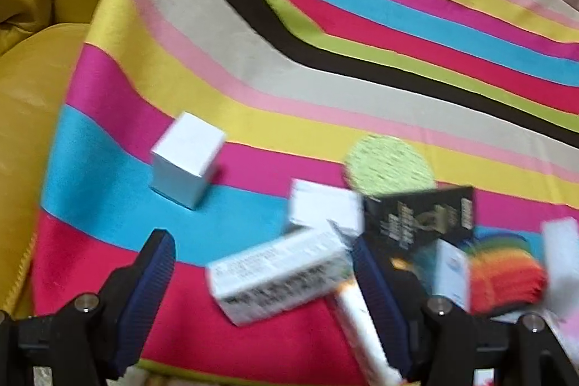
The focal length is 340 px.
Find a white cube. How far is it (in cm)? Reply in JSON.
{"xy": [183, 157], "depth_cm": 19.9}
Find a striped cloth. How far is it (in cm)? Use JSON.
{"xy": [304, 23], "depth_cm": 38.9}
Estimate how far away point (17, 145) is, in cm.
20.5
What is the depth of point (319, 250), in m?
0.163
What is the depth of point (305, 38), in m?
0.382
